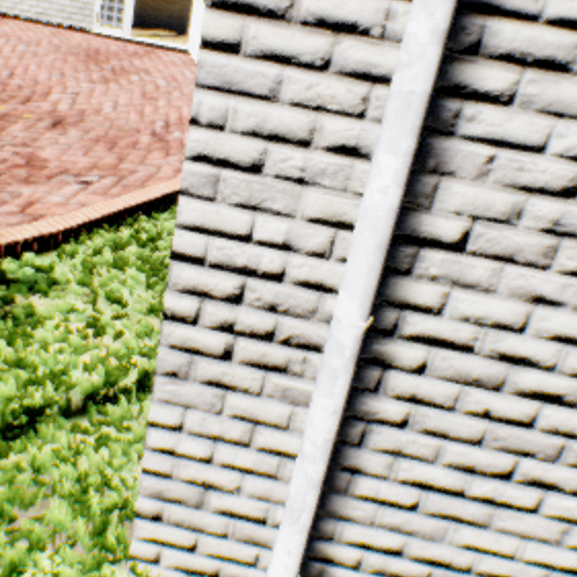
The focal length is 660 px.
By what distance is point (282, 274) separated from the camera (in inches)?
84.4

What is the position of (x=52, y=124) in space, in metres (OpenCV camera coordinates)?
(-2.65, -1.84, 6.95)

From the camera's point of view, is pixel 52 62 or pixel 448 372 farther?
pixel 52 62

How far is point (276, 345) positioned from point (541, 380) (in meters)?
0.86

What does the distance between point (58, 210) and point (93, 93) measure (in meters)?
3.66

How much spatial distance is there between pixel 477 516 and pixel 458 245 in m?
1.08

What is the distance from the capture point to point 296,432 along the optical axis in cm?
247

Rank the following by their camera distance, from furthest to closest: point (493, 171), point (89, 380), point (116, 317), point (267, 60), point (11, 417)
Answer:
point (116, 317), point (89, 380), point (11, 417), point (493, 171), point (267, 60)

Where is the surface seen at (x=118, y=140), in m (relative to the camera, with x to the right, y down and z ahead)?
(-1.89, -1.65, 6.96)

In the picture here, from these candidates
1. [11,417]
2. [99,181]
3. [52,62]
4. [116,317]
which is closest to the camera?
[11,417]

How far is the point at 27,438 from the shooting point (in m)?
3.29

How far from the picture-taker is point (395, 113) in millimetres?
1728

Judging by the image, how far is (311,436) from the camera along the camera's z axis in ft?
7.60

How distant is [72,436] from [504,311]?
218cm

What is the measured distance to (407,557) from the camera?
2736mm

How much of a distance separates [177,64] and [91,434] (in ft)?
28.0

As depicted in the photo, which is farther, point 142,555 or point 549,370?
point 142,555

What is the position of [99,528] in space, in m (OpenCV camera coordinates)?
(-0.81, 0.98, 2.97)

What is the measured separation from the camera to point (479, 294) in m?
2.14

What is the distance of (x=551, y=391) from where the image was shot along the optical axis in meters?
2.30

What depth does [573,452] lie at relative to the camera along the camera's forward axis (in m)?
2.42

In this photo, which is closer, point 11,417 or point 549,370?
point 549,370

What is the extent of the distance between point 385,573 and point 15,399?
1.95 m
